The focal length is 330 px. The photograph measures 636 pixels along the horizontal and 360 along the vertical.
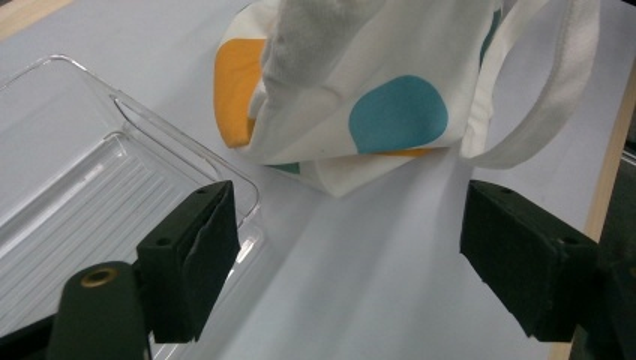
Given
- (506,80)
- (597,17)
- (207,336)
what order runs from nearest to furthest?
(597,17) → (207,336) → (506,80)

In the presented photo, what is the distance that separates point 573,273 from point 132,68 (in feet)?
1.087

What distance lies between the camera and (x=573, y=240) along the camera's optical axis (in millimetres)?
66

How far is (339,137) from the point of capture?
204mm

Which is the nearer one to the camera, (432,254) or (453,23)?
(453,23)

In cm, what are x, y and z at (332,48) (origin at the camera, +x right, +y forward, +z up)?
(0.3, 7.4, 3.0)

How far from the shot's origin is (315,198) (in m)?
0.248

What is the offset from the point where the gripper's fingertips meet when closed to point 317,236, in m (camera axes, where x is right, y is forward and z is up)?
(-0.010, 0.123, -0.033)

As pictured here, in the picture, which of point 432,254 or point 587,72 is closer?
point 587,72

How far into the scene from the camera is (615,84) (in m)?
0.339

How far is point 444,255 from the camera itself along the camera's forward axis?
24.0 centimetres

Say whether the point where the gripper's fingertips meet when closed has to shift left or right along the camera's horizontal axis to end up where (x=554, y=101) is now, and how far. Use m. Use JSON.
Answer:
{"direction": "right", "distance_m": 0.081}

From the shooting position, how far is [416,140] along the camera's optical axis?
0.729ft

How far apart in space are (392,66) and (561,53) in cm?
10.4

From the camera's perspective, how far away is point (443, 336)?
0.216 meters

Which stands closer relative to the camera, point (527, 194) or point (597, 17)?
point (597, 17)

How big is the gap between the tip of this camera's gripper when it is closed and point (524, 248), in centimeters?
5.5

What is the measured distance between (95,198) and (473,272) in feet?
0.906

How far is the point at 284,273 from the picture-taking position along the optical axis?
0.223 metres

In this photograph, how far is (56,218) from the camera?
0.219 meters

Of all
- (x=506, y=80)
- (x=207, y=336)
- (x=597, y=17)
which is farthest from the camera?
(x=506, y=80)

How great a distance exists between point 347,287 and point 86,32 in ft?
1.068

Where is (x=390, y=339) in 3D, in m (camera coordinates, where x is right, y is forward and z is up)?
(0.047, 0.212, -0.104)

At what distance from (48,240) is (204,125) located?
0.132 meters

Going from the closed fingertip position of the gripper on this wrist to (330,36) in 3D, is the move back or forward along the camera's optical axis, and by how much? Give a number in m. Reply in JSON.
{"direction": "back", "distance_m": 0.044}

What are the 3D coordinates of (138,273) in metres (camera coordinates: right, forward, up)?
(-0.037, 0.068, -0.020)

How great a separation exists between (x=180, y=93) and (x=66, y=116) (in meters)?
0.088
